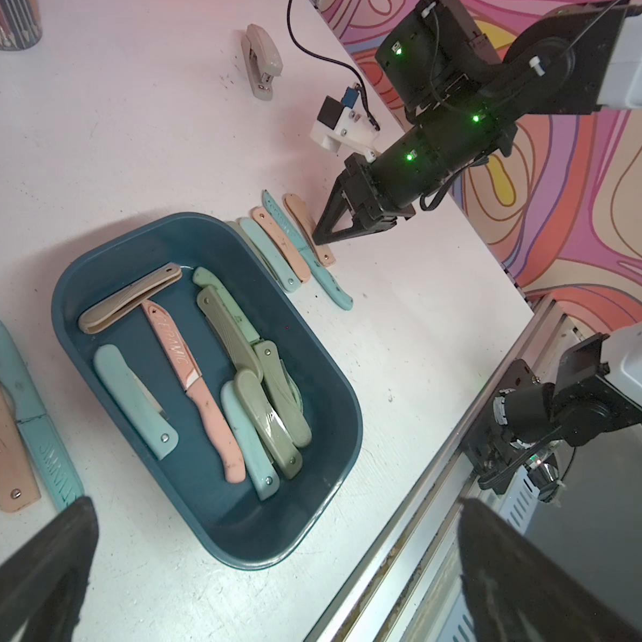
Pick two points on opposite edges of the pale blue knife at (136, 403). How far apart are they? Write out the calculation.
Physical size ≈ 9.4 cm
Endpoints: (97, 349), (172, 451)
Apparent size = sqrt((172 - 97)^2 + (451 - 349)^2) = 127 px
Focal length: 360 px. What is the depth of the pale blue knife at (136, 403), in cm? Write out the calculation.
Distance from the camera = focal length * physical size / apparent size = 360 * 9.4 / 127 = 26.6 cm
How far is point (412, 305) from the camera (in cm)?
47.4
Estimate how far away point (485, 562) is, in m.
0.081
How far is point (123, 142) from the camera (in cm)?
38.3
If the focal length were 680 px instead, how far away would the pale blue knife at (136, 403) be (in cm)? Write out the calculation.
Distance from the camera = focal length * physical size / apparent size = 680 * 9.4 / 127 = 50.3 cm
